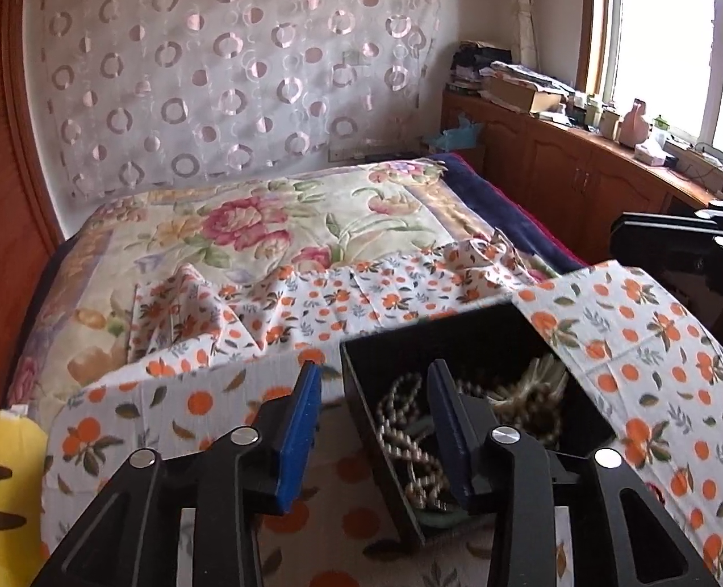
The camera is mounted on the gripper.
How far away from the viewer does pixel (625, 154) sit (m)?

1.024 metres

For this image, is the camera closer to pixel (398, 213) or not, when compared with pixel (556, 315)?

no

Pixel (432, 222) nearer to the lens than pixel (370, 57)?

yes

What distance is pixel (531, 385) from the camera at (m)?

0.204 metres

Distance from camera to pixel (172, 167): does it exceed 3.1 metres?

no

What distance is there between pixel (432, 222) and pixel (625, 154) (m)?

0.927 metres

